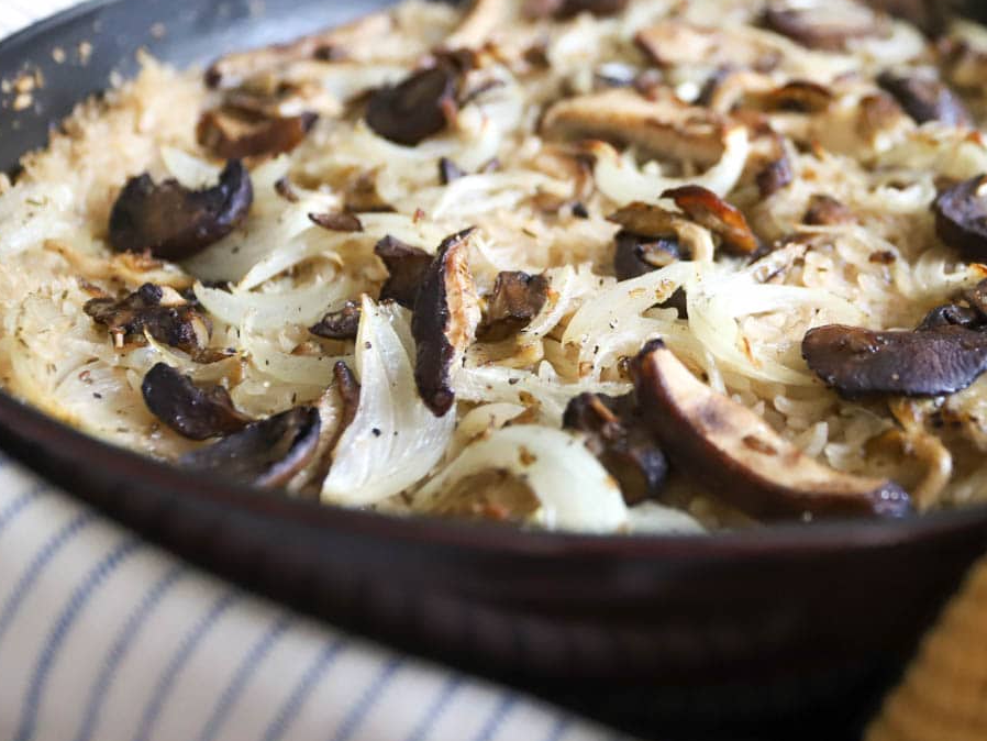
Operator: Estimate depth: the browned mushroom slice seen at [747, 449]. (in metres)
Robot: I'd estimate 0.307 m.
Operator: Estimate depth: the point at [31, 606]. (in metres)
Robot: I'd estimate 0.273 m.
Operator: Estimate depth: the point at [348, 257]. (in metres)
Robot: I'd estimate 0.378 m.
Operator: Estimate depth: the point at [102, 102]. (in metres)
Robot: I'd estimate 0.426 m.
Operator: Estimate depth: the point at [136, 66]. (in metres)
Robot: I'd estimate 0.440 m.
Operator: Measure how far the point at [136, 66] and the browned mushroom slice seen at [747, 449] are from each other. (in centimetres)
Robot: I get 21.8 cm.
